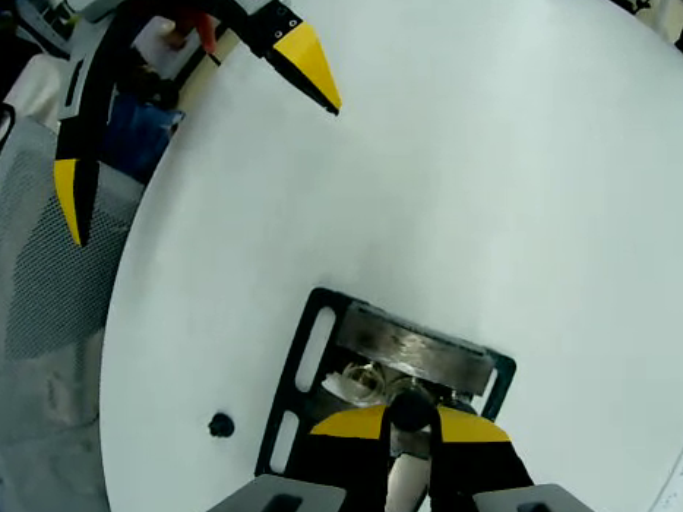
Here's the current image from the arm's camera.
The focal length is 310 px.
I need the depth offset of point (256, 246) relative to the small dark held stopper at (411, 408), please.
9.2 centimetres

Point (202, 123): more than 43 centimetres from the lens or not? True or false?
False

Can you tell me which is farther away, point (486, 329) or point (236, 250)?
Point (236, 250)

Quick one: how much further out is point (138, 288) than point (629, 291)?
6.4 centimetres

